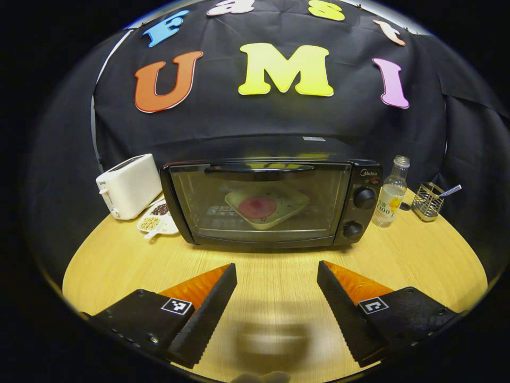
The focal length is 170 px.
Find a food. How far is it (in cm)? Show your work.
Location: (255, 208)
Edges: (238, 207), (275, 207)
Apparent size = 275 - 238 = 37 px
Actual size ≈ 5.8 cm
Distance = focal length · actual size / apparent size = 170 · 5.8 / 37 = 26.6 cm
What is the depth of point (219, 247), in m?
0.317
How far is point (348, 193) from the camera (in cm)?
23.0
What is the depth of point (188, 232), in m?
0.279
